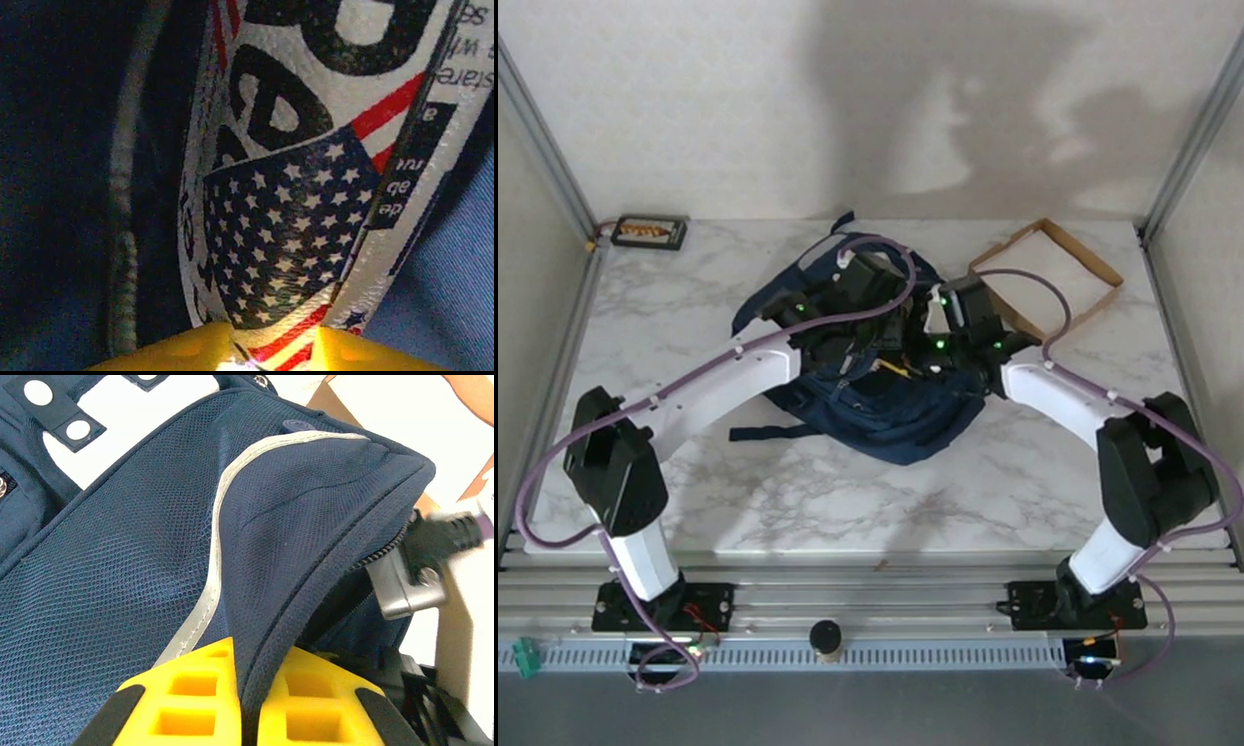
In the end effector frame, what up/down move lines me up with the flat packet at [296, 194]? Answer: Offset is 3.2 cm up.
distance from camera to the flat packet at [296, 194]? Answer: 8.3 cm from the camera.
